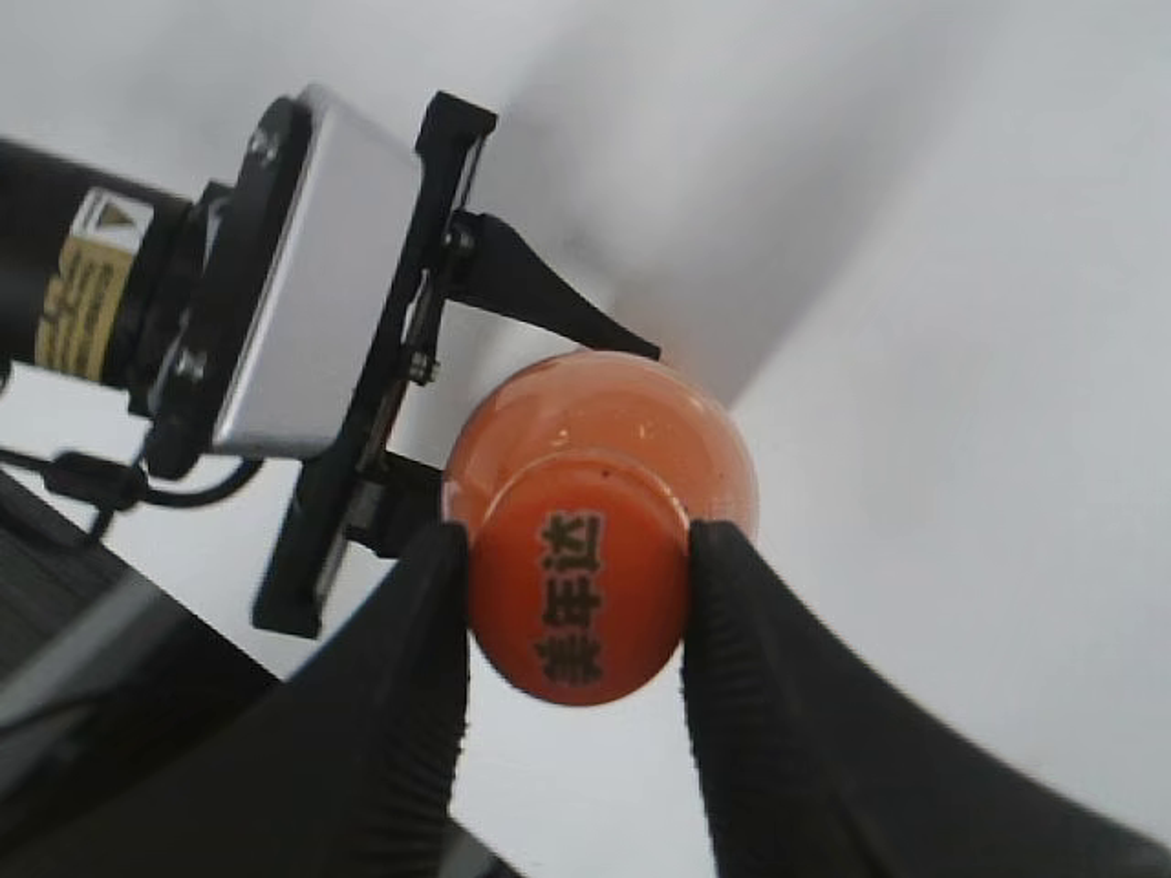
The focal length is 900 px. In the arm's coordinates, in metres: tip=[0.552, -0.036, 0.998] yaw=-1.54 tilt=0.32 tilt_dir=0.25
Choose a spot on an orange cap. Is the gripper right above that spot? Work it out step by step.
Orange cap: pixel (577, 582)
Spot straight below the gripper: (581, 594)
Offset right in the image ≈ 0.000 m
Offset up in the image ≈ 0.005 m
Image right, in the arm's axes = (cos(yaw), sin(yaw)) = (cos(-1.54), sin(-1.54)) = (0.031, -1.000)
Image up, in the arm's axes = (-sin(yaw), cos(yaw)) = (1.000, 0.031)
Move = offset right × image right + offset up × image up = 0.000 × (0.031, -1.000) + 0.005 × (1.000, 0.031) = (0.005, 0.000) m
Target = tip + move = (0.552, -0.036) + (0.005, 0.000) = (0.557, -0.036) m
Length of the move = √(0.005² + 0.000²) = 0.005 m
Lined up (within 0.02 m)? 0.005 < 0.02, so yes
